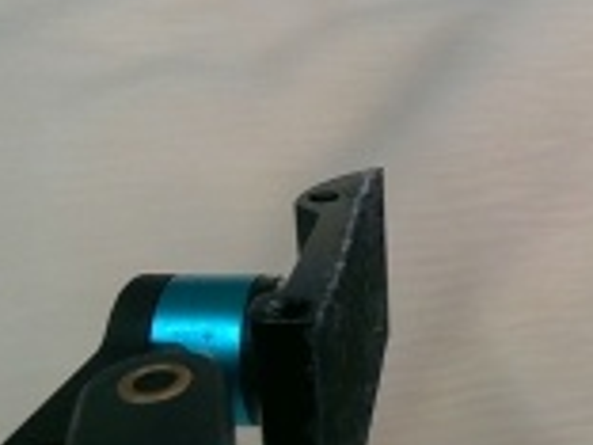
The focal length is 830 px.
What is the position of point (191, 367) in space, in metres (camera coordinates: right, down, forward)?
(-0.008, 0.012, 0.073)

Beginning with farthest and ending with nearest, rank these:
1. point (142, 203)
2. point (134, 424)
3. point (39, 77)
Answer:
point (39, 77) > point (142, 203) > point (134, 424)

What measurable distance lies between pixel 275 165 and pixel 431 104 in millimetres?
43

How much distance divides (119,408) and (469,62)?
0.173 metres

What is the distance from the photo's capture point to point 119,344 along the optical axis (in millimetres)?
82

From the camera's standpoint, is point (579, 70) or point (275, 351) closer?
point (275, 351)

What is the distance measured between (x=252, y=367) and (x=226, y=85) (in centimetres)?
15.9

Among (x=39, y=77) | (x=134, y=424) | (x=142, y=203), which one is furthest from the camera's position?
(x=39, y=77)

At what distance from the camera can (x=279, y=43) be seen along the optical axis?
235 millimetres

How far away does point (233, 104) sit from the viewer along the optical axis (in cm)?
22.6

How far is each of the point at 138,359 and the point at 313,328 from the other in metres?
0.015

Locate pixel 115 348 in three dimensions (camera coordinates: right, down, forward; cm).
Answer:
(-1.6, 1.2, 8.2)

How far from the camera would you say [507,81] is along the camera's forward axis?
8.47 inches

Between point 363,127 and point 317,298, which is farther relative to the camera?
point 363,127

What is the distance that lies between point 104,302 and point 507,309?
9.1 centimetres

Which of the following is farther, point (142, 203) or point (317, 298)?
point (142, 203)

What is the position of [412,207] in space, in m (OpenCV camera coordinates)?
(0.028, -0.004, 0.199)

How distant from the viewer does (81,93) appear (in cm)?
23.6

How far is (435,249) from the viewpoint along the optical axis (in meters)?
0.192

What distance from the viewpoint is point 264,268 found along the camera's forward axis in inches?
7.77

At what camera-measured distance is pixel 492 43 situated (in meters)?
0.223

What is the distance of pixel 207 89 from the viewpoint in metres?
0.230

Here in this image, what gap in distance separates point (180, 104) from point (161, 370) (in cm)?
16.2
